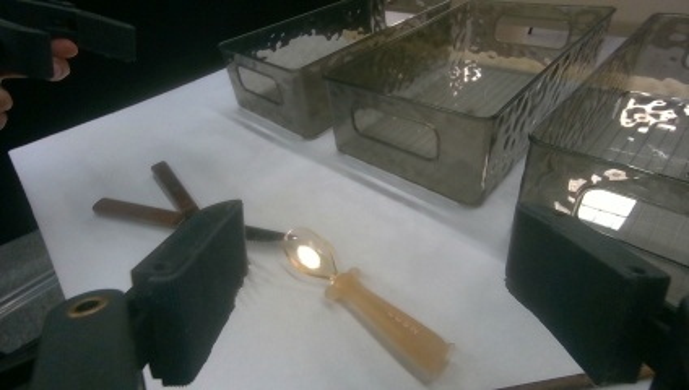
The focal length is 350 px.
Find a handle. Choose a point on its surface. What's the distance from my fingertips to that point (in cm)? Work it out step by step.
Where the fingertips would meet: at (372, 215), depth ≈ 11.2 cm
Handle: at (415, 345), depth ≈ 19.2 cm
Ahead = object depth − fingertip depth = 19.2 − 11.2 = 8.0 cm
Right of the fingertips ≈ 3.0 cm
Down from the fingertips ≈ 7.5 cm
Total distance = √(ahead² + right² + down²) = √(8.0² + 3.0² + 7.5²) = 11.4 cm
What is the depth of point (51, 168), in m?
0.393
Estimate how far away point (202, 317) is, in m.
0.069
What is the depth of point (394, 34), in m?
0.385
